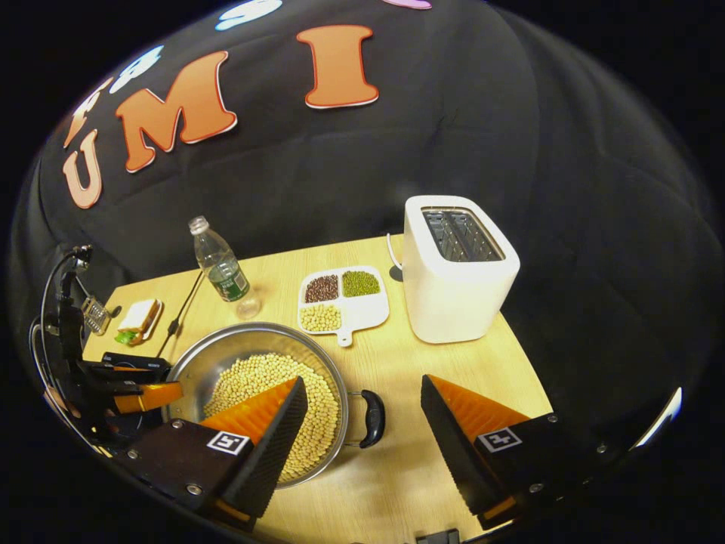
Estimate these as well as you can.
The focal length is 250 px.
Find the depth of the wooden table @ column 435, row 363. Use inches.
About 12.9 inches from the camera.
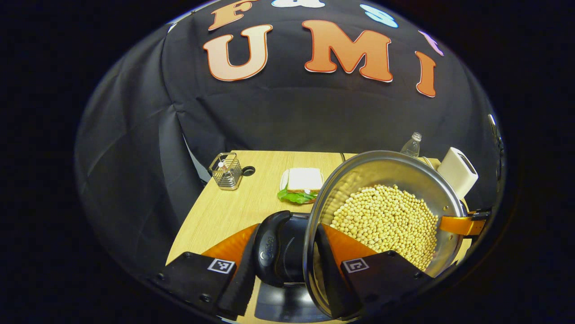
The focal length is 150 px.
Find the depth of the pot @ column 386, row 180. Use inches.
About 8.4 inches from the camera.
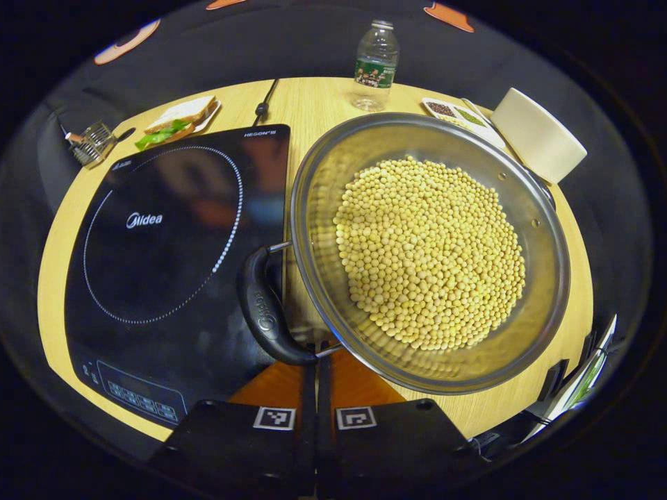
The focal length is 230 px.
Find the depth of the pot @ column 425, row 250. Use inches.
About 6.9 inches from the camera.
